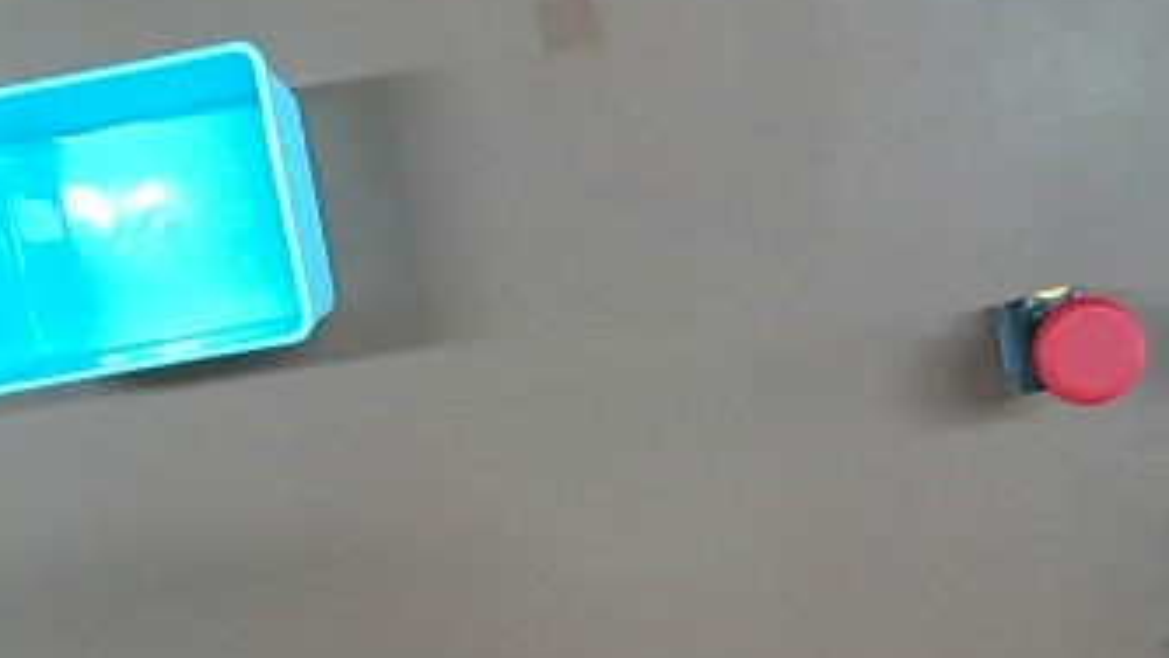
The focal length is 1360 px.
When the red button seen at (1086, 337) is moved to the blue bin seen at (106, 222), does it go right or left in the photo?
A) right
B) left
B
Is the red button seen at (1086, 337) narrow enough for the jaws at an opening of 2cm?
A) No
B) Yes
A
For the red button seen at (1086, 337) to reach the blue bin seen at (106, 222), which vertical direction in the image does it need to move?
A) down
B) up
B
